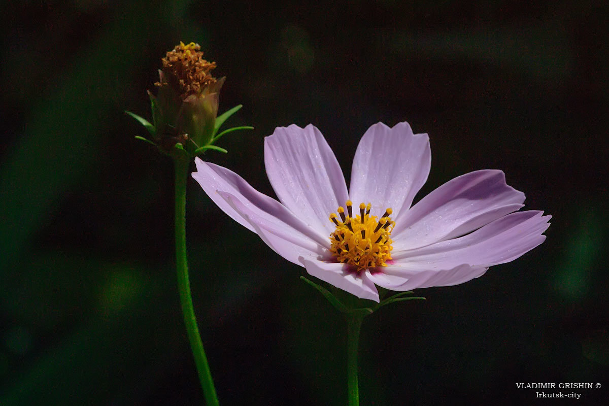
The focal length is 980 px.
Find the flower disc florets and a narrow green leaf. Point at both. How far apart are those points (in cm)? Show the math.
Flower disc florets: pixel (362, 237), depth ≈ 18.6 cm
Narrow green leaf: pixel (397, 300), depth ≈ 16.1 cm
Gap across the image ≈ 1.0 cm
Depth gap = 18.6 − 16.1 = 2.5 cm
Total distance = √(gap across the image² + depth gap²) = √(1.0² + 2.5²) = 2.7 cm
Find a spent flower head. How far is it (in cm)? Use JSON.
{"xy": [187, 104], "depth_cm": 16.9}
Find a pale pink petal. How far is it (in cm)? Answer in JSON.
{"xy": [481, 244], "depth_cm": 17.9}
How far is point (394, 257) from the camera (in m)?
0.192
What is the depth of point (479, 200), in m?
0.191
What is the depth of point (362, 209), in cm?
19.6
